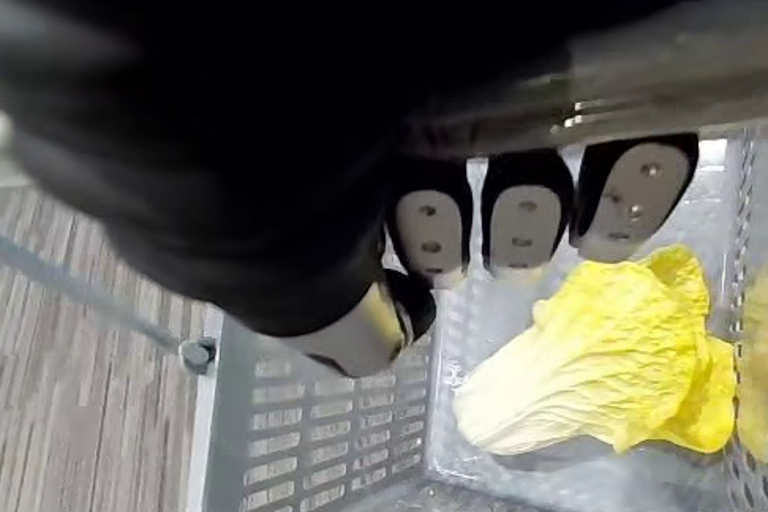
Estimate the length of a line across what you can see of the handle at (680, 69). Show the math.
Real size ~ 1.4 cm
Edge pixels: (673, 10), (688, 130)
Apparent size = sqrt((688 - 673)**2 + (130 - 10)**2) = 121 px
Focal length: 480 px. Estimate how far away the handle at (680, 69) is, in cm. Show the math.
Depth = focal length * real size / apparent size = 480 * 1.4 / 121 = 5.6 cm
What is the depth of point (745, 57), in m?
0.051
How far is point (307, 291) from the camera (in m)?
0.073
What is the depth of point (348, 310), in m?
0.083
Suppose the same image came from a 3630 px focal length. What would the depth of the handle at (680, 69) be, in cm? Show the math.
Depth = focal length * real size / apparent size = 3630 * 1.4 / 121 = 42.0 cm
